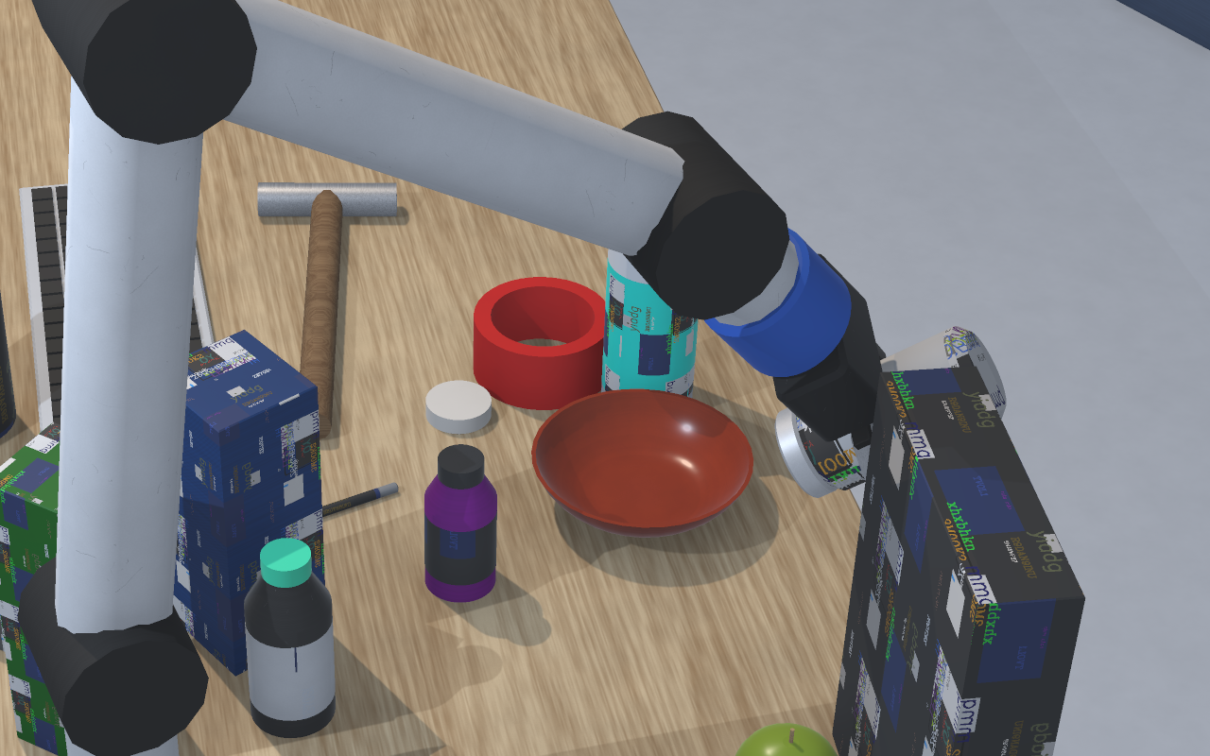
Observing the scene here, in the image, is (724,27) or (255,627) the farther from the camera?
(724,27)

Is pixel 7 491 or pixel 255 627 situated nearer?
pixel 7 491

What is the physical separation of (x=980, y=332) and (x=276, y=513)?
1.77 m

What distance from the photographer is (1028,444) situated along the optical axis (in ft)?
9.67

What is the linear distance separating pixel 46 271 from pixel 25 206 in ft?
0.33

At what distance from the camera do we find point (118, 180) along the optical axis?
3.705 ft

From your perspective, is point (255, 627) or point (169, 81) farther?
point (255, 627)

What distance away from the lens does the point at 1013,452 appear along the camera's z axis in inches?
51.54

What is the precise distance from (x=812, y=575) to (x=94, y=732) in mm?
546

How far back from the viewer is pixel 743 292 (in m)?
1.31

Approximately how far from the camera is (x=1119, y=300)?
3.20m

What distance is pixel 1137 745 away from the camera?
254.8 centimetres

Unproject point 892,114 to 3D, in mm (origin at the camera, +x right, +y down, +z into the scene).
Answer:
(416, -380, 3559)

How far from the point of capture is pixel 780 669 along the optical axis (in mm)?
1576

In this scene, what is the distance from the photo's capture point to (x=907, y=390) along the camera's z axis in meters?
1.35

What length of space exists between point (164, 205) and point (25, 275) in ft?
2.59

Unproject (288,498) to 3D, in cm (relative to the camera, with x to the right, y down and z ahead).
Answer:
(-19.3, 7.4, 150.4)
